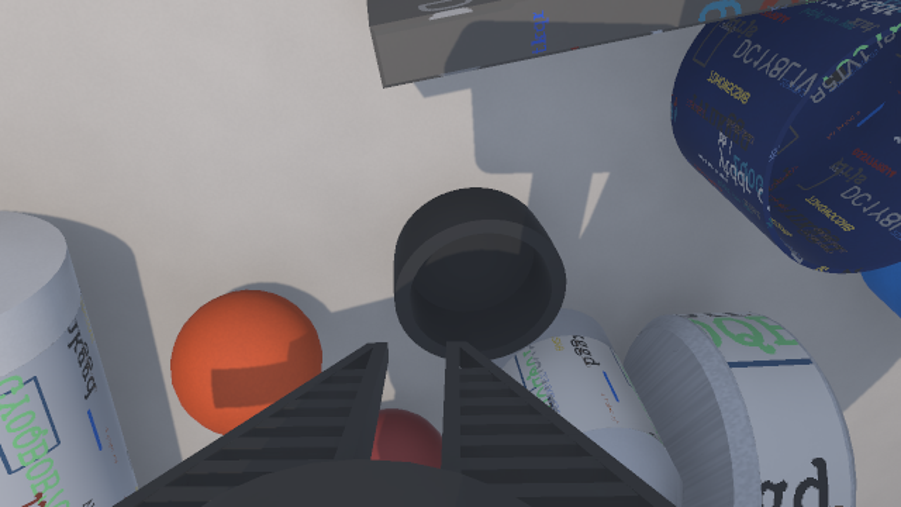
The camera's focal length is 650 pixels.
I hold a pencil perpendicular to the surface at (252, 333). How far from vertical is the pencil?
approximately 63 degrees
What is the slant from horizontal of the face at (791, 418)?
approximately 59 degrees
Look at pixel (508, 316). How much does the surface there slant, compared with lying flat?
approximately 87 degrees
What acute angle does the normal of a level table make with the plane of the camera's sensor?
approximately 57 degrees
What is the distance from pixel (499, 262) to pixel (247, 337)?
approximately 8.0 centimetres
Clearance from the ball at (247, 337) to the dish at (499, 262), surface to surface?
approximately 2.5 centimetres
